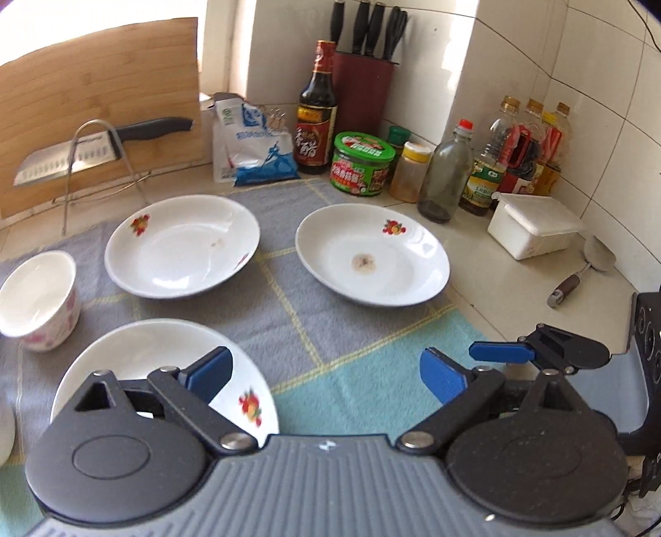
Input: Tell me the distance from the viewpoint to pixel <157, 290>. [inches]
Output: 11.3 inches, roughly.
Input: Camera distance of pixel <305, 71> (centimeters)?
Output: I'd estimate 49.9 centimeters.
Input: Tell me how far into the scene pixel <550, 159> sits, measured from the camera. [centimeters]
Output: 53.7 centimeters from the camera.
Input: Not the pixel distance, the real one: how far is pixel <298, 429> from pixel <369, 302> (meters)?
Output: 0.133 meters or so.
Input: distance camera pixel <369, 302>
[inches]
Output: 11.4 inches.
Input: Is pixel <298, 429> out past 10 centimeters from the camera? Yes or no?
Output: Yes.
